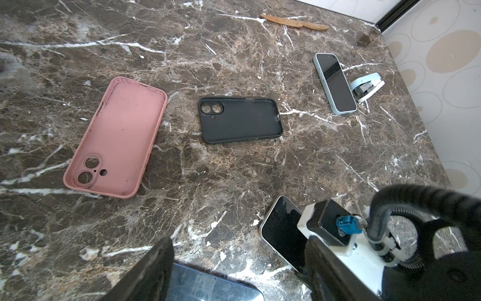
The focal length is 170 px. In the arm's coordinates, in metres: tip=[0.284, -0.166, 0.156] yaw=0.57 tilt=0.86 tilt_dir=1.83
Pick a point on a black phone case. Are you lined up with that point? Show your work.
Black phone case: pixel (248, 119)
Going straight down, the gripper lands at: (199, 228)
Offset right in the image ≈ 0.073 m
Offset up in the image ≈ 0.164 m
Image right, in the arm's axes = (cos(yaw), sin(yaw)) = (cos(0.57), sin(0.57)) = (0.842, 0.540)
Image up, in the arm's axes = (-sin(yaw), cos(yaw)) = (-0.540, 0.842)
Move = offset right × image right + offset up × image up = 0.073 × (0.842, 0.540) + 0.164 × (-0.540, 0.842) = (-0.027, 0.178) m
New position = tip + move = (0.284, -0.166) + (-0.027, 0.178) = (0.257, 0.012) m
Length of the move = √((-0.027)² + 0.178²) = 0.180 m
Lined up (within 0.02 m)? 0.180 ≥ 0.02, so no
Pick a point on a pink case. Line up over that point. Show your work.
Pink case: pixel (119, 136)
Going straight down, the gripper lands at: (199, 228)
Offset right in the image ≈ -0.112 m
Offset up in the image ≈ 0.109 m
Image right, in the arm's axes = (cos(yaw), sin(yaw)) = (cos(0.57), sin(0.57)) = (0.842, 0.540)
Image up, in the arm's axes = (-sin(yaw), cos(yaw)) = (-0.540, 0.842)
Move = offset right × image right + offset up × image up = -0.112 × (0.842, 0.540) + 0.109 × (-0.540, 0.842) = (-0.153, 0.031) m
New position = tip + move = (0.284, -0.166) + (-0.153, 0.031) = (0.131, -0.135) m
Length of the move = √((-0.153)² + 0.031²) = 0.156 m
Lined up before moving (within 0.02 m)? 0.156 ≥ 0.02, so no
